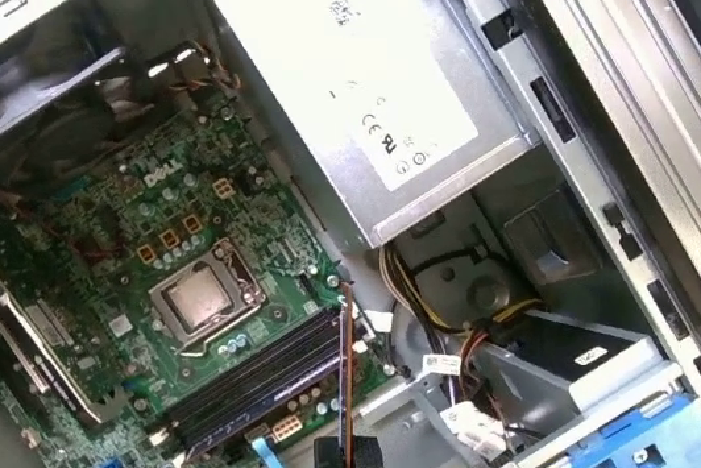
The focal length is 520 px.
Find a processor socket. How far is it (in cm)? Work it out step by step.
Pixel: (202, 301)
Edge pixels: (165, 324), (248, 268)
Span in the image = sqrt((248 - 165)^2 + (324 - 268)^2) = 100 px
True span ≈ 6.7 cm
Distance from the camera = focal length * true span / span in the image = 520 * 6.7 / 100 = 34.8 cm
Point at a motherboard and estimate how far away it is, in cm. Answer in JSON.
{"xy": [146, 311], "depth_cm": 35.4}
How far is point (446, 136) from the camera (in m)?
0.208
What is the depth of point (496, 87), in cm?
20.7
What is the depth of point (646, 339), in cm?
21.4
